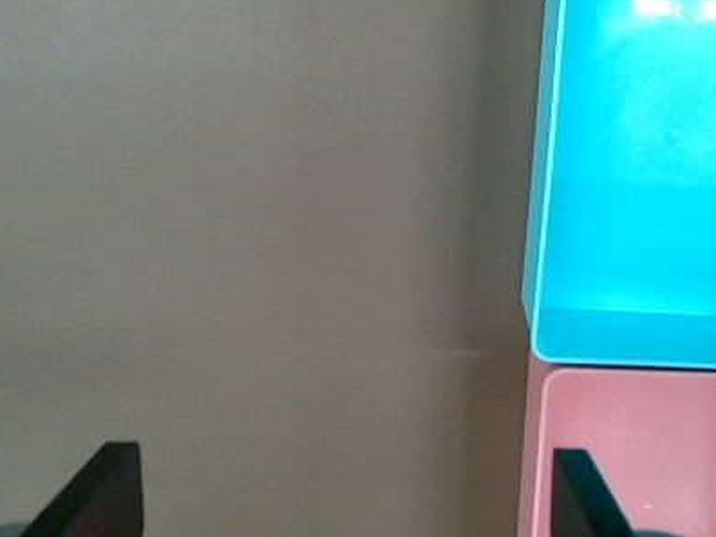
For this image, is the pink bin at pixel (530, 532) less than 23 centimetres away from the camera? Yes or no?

No.

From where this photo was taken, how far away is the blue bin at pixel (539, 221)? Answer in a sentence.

The camera is 48.8 centimetres from the blue bin at pixel (539, 221).

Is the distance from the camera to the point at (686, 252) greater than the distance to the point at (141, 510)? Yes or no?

Yes.

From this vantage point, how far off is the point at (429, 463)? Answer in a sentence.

Its depth is about 62.7 centimetres.

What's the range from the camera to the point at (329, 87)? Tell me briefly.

Around 55.6 centimetres.

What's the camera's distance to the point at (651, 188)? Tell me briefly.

Approximately 56.0 centimetres.

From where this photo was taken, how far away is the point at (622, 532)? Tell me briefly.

Roughly 11.7 centimetres.

